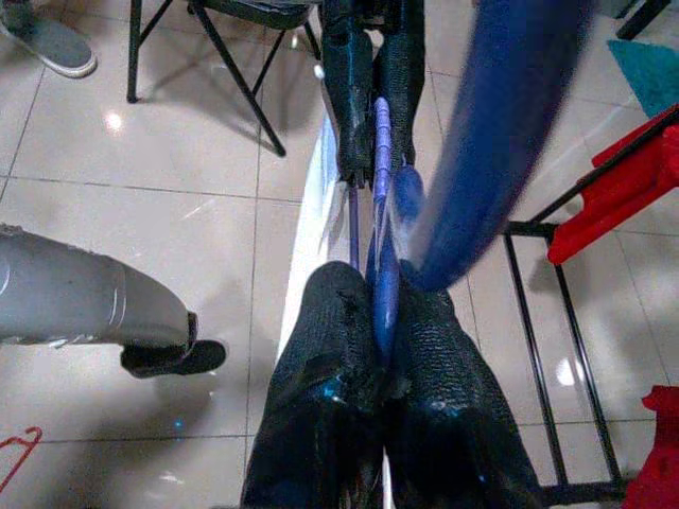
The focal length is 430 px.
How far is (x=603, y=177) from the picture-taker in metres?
0.926

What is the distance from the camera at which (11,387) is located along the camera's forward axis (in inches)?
30.47

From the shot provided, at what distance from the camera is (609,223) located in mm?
848

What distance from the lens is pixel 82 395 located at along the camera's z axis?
0.792 metres

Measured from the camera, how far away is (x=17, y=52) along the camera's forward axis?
1113 millimetres

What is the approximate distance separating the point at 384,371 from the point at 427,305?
0.014 metres

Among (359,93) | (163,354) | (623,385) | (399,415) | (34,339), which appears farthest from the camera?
(623,385)

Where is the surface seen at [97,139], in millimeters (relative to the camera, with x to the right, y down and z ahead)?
(-601, -271, 1046)

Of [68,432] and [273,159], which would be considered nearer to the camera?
[68,432]

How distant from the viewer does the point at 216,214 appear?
1.024 meters

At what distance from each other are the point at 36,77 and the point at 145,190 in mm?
445

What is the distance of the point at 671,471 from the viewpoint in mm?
745

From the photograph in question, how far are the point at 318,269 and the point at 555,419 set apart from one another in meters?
1.072

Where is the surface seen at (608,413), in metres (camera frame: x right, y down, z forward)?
(0.632, 0.386, 0.993)

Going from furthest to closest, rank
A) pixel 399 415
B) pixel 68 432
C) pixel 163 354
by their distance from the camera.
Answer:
pixel 68 432 → pixel 163 354 → pixel 399 415

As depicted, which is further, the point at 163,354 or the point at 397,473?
the point at 163,354

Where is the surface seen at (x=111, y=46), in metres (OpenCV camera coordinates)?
(-0.638, -0.568, 1.182)

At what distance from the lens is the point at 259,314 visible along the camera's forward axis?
0.945 m

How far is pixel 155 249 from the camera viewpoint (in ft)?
3.138

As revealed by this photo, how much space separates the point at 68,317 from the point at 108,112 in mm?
914

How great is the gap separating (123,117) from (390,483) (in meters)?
1.231

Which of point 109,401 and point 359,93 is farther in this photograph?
point 109,401

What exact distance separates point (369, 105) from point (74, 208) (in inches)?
40.49
